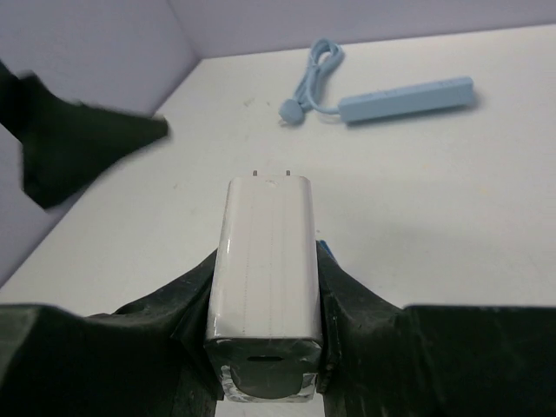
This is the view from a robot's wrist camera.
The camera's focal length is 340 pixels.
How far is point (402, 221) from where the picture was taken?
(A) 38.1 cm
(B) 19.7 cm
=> (A)
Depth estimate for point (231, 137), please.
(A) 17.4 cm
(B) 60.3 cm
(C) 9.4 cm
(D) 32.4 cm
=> (B)
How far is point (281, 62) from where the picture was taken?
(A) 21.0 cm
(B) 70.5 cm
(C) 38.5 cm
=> (B)
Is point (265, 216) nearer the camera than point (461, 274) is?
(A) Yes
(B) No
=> (A)
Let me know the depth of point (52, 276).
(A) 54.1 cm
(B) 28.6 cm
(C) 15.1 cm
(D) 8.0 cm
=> (A)
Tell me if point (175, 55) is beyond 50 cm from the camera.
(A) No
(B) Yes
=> (B)
